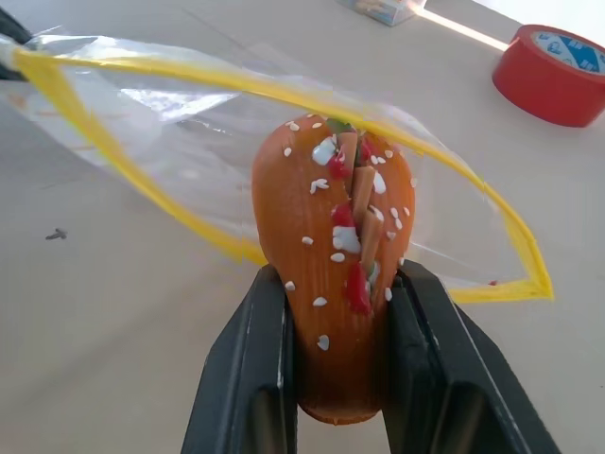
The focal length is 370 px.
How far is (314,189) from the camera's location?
0.235 ft

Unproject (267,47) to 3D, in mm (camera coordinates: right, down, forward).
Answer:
(-25, -154, 321)

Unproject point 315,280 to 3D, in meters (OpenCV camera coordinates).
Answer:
(0.003, 0.010, 0.066)

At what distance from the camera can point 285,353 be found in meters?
0.060

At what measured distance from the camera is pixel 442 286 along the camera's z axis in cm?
7.1

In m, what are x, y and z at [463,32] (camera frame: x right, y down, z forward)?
(0.201, -0.234, 0.446)

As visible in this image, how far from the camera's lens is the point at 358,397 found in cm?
6.6

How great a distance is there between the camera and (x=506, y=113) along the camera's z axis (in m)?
0.343

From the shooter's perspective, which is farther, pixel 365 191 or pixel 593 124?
pixel 593 124

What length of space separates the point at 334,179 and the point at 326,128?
1.5cm

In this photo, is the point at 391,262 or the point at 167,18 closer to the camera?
the point at 391,262

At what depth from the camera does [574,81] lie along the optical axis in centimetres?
32.6

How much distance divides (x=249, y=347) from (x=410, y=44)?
16.32 inches

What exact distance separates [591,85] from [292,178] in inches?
14.78

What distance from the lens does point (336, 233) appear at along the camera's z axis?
0.067m

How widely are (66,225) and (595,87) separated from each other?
41.5 cm

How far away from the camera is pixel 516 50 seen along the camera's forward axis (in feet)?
1.162

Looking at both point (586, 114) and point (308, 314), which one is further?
point (586, 114)

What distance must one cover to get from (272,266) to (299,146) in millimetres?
26

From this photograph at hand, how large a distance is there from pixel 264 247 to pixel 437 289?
35 mm

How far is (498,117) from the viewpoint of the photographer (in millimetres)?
334
